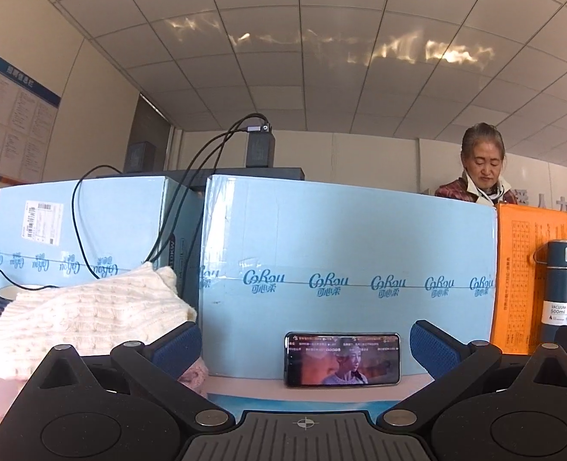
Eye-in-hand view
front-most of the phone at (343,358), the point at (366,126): the phone at (343,358)
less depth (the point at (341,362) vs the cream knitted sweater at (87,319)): the cream knitted sweater at (87,319)
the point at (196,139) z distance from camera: 441.7 cm
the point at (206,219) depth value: 42.3 cm
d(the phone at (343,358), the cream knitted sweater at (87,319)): 31.6 cm
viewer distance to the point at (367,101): 325.3 cm
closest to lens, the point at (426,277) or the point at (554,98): the point at (426,277)
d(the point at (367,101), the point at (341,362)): 337.8 cm
